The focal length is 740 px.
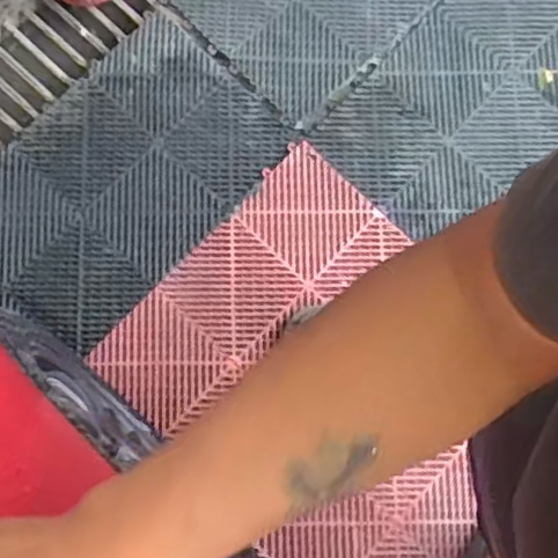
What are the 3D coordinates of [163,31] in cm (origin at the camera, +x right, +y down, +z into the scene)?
(-23.3, -50.0, 147.4)

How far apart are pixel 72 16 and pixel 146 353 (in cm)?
72.1

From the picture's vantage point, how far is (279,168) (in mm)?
1420

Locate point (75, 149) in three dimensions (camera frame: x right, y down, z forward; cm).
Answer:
(-39.1, -24.8, 139.9)

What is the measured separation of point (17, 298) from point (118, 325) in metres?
0.203

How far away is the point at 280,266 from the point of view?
1.385 meters

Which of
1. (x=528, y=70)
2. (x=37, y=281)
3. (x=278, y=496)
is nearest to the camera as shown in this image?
(x=278, y=496)

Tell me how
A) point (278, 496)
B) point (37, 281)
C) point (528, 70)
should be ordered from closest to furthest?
point (278, 496) → point (37, 281) → point (528, 70)

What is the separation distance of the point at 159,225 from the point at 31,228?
9.48 inches

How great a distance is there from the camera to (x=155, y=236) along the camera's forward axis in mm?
1368

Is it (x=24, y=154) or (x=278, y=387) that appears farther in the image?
(x=24, y=154)

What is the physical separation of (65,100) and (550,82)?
3.167ft

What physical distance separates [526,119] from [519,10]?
232 millimetres

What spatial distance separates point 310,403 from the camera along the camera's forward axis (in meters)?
0.347

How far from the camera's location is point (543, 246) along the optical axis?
1.019 feet

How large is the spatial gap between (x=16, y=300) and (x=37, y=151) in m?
0.288

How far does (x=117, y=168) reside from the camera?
1.394m

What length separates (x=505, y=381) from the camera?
1.237 feet

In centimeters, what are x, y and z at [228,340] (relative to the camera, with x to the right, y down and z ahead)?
(-9.3, 11.3, 135.9)

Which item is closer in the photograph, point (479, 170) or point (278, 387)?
point (278, 387)

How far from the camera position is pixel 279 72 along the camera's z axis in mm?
1469

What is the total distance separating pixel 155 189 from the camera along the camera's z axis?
1393mm
